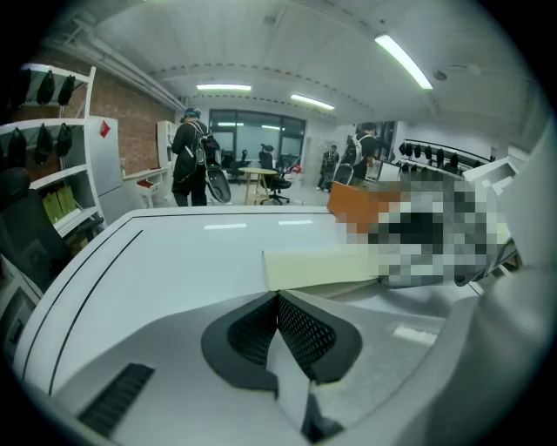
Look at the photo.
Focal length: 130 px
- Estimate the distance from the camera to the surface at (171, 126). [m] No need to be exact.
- 2.4 m
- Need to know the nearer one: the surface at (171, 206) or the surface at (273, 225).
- the surface at (273, 225)
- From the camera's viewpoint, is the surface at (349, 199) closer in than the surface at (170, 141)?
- yes
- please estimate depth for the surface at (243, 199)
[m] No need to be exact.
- 2.9 m
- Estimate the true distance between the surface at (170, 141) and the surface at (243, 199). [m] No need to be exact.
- 2.7 m
